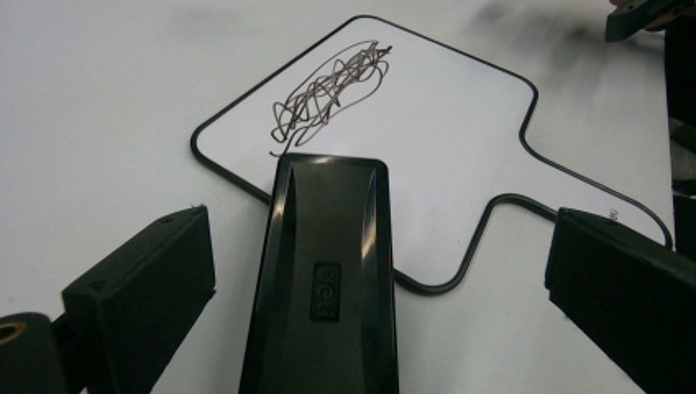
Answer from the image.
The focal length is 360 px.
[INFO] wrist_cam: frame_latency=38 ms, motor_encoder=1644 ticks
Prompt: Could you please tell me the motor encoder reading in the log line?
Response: The motor encoder reading is 1644 ticks.

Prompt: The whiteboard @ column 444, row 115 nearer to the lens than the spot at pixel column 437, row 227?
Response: no

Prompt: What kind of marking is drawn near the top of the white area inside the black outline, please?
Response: A dark, tangled scribble

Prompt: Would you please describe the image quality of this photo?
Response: The photo is somewhat soft and grainy, with dull, dim lighting.

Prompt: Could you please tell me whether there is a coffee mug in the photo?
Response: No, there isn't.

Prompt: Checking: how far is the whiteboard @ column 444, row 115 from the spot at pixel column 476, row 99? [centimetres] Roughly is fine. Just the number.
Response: 4

